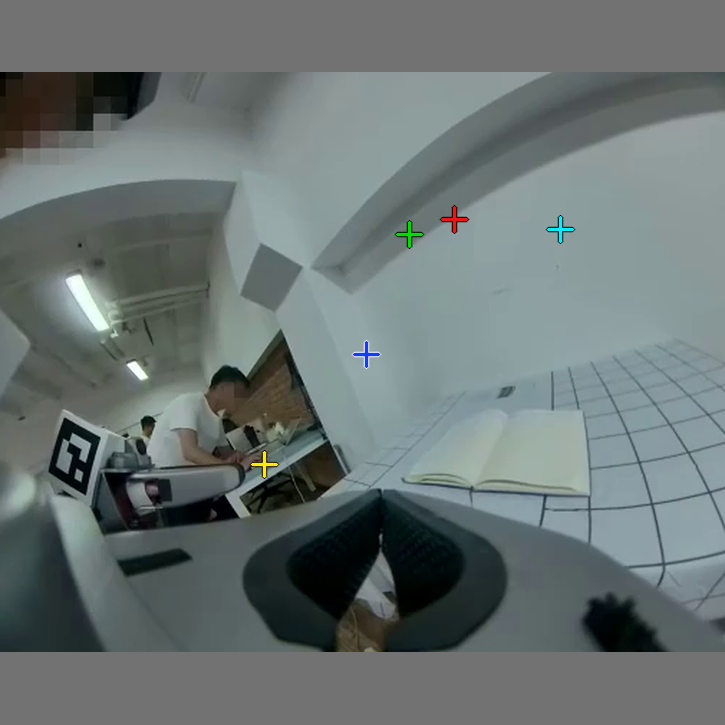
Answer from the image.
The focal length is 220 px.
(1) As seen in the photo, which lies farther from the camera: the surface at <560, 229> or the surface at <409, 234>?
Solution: The surface at <409, 234>
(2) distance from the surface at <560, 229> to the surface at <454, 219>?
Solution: 31.6 cm
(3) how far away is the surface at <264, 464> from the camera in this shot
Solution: 98.2 cm
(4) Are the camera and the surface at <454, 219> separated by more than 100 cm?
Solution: No
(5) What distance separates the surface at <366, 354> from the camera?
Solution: 94.1 cm
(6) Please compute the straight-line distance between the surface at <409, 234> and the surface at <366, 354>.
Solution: 50.1 cm
